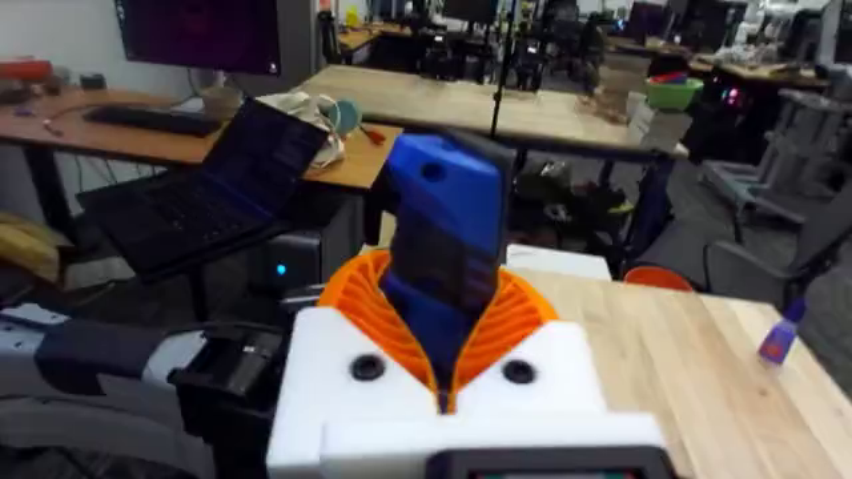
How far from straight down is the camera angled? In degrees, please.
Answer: Approximately 62 degrees
